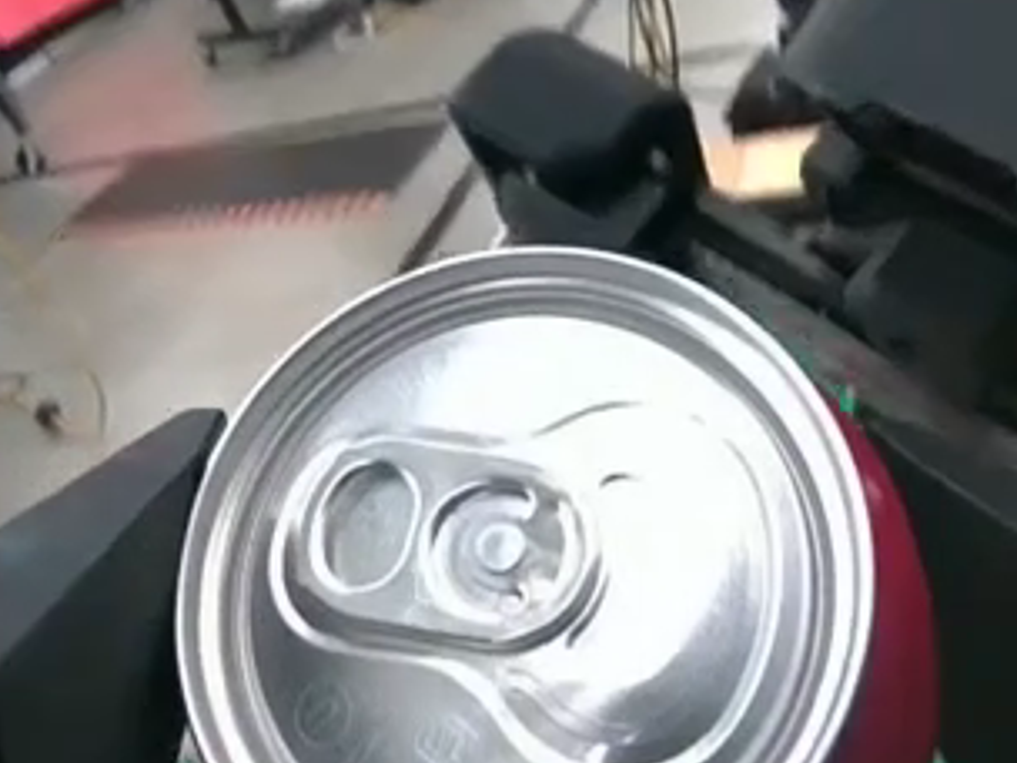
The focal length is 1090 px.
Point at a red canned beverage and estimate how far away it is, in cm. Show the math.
Pixel: (553, 597)
Edge pixels: (185, 557), (914, 557)
Size in the image = 914 - 185 = 729 px
Real size ≈ 5.8 cm
Depth = focal length * real size / size in the image = 1090 * 5.8 / 729 = 8.7 cm
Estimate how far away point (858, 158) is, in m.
0.158
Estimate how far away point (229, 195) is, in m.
3.374
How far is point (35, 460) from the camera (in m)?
2.497
